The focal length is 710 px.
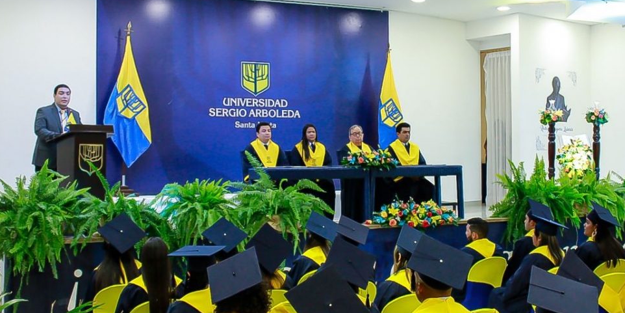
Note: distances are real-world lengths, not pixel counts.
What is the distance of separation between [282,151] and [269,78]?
2090 millimetres

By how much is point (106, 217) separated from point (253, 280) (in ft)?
9.32

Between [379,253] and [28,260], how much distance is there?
2745 mm

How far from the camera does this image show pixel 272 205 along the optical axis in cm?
553

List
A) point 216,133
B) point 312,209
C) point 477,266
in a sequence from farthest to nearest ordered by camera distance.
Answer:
point 216,133 > point 312,209 > point 477,266

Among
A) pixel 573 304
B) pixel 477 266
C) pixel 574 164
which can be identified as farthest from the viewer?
pixel 574 164

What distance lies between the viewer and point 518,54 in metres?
11.7

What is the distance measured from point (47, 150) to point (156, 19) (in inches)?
131

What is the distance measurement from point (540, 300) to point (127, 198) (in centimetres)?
369

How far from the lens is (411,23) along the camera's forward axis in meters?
11.9

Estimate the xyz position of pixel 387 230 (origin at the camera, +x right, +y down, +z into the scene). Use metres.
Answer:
(0.65, 0.64, 6.12)

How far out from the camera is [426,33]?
12.0m

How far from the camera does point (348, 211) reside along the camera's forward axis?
322 inches

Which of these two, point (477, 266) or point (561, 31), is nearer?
point (477, 266)

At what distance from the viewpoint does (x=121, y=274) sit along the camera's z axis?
13.0 ft

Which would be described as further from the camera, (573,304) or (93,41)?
(93,41)

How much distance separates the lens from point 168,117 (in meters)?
10.2

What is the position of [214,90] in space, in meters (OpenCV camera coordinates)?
(-1.43, -0.96, 10.42)

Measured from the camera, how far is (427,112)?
12.1m

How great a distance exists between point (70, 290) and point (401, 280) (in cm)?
271

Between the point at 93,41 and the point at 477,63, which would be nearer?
the point at 93,41

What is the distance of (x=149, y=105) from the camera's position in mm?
10030

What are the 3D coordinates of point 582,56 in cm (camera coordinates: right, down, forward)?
(497, -183, 1291)
